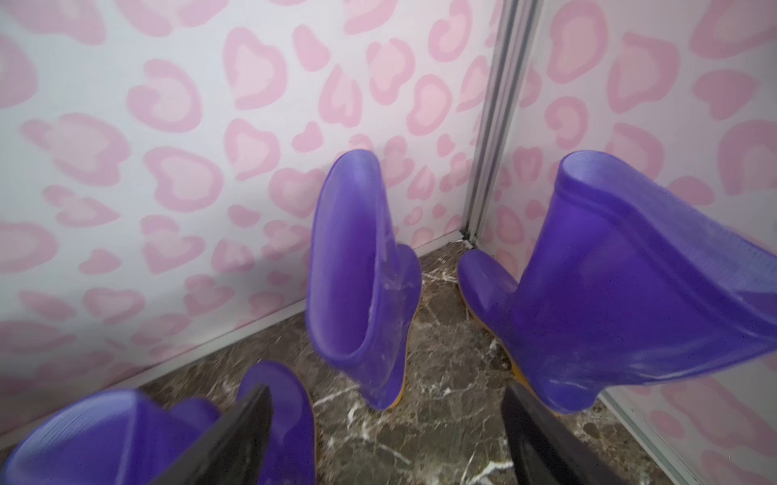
- the corner purple boot at pixel (x=643, y=298) from gripper fingertips: 19 centimeters
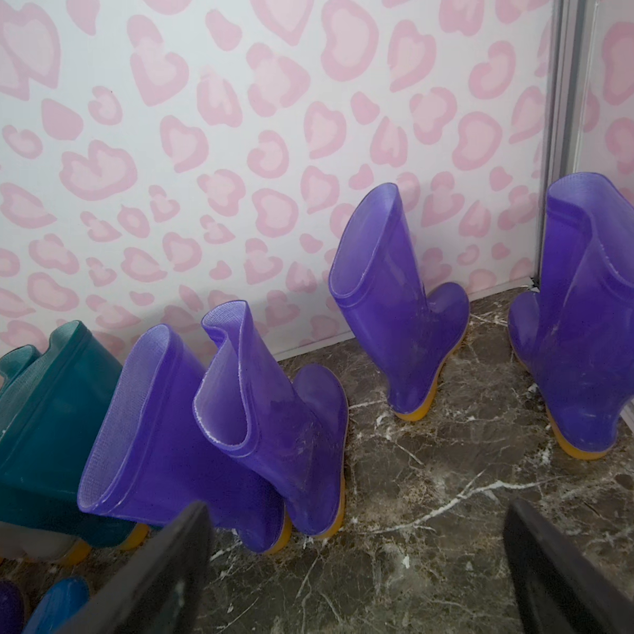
- the corner purple boot at pixel (x=155, y=467) from gripper fingertips: 25 centimeters
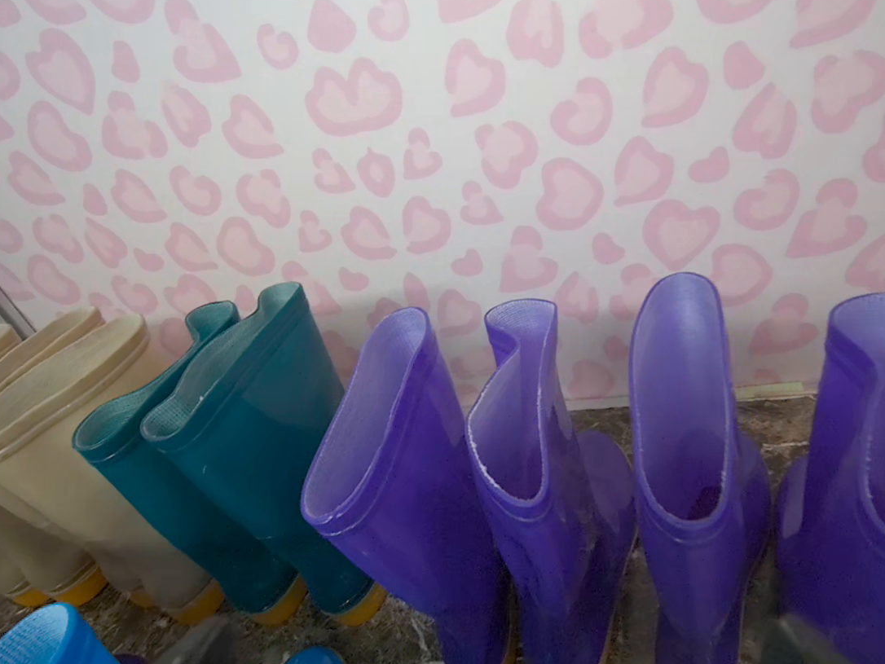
- the corner purple boot at pixel (x=389, y=498) from gripper fingertips: 21 centimeters
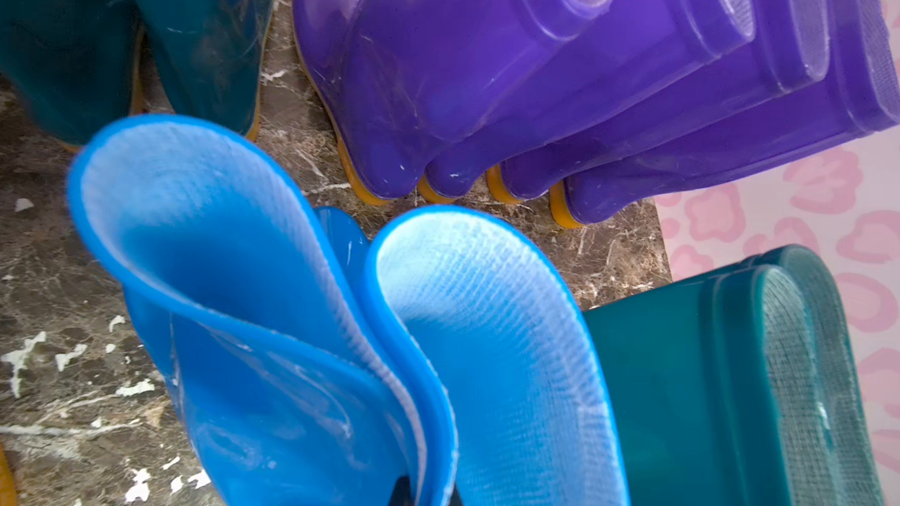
- the dark teal rain boot at pixel (x=56, y=36) from gripper fingertips: 29 centimeters
